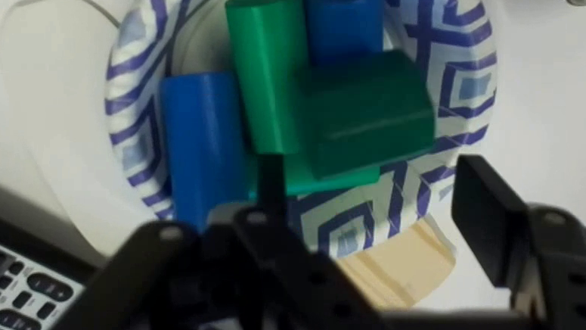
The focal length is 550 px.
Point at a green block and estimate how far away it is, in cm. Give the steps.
Position in the image: (365, 113)
Opposite edges: (302, 126), (429, 98)
Span in the image = sqrt((429 - 302)^2 + (126 - 98)^2) = 130 px
Real span ≈ 4.4 cm
Distance from the camera = focal length * real span / span in the image = 550 * 4.4 / 130 = 18.6 cm
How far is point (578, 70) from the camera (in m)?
0.252
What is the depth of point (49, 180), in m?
0.247
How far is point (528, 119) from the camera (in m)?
0.263
